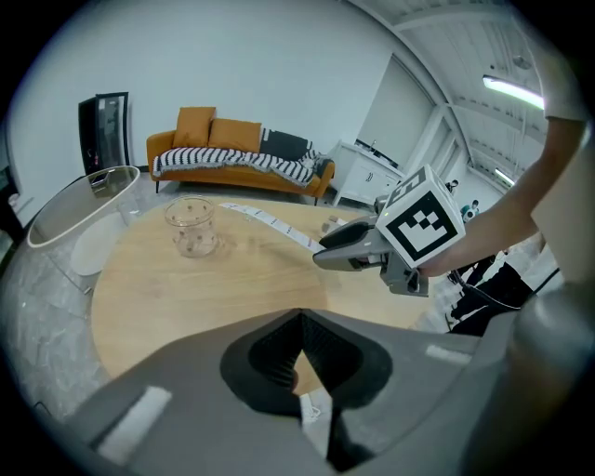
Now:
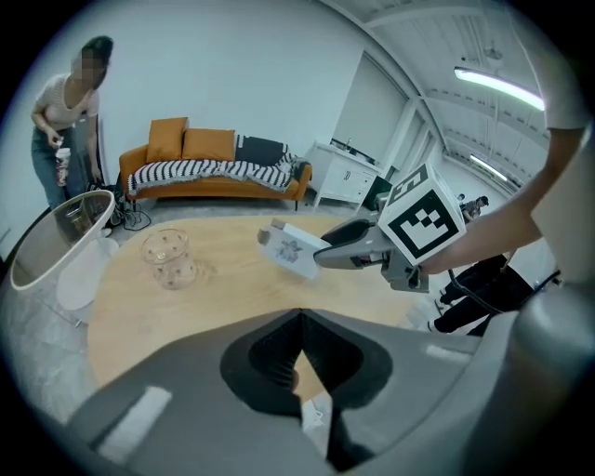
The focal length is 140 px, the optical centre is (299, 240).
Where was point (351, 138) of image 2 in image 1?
[376, 140]
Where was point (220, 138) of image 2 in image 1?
[247, 130]
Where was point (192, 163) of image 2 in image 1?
[218, 151]
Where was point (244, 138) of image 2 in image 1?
[270, 131]
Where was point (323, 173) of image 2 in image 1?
[346, 172]
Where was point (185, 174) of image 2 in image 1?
[210, 160]
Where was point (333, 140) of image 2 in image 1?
[357, 141]
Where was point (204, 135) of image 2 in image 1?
[230, 125]
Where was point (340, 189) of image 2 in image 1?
[361, 190]
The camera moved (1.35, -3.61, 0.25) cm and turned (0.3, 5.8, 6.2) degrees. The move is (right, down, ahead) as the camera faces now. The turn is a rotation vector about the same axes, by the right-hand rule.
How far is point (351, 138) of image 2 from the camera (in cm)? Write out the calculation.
Same point in image 1: (376, 140)
Lens distortion: too large to triangulate
Estimated depth ≈ 201.7 cm
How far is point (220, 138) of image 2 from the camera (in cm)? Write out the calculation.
Same point in image 1: (247, 130)
Lens distortion: too large to triangulate
Estimated depth ≈ 113.8 cm
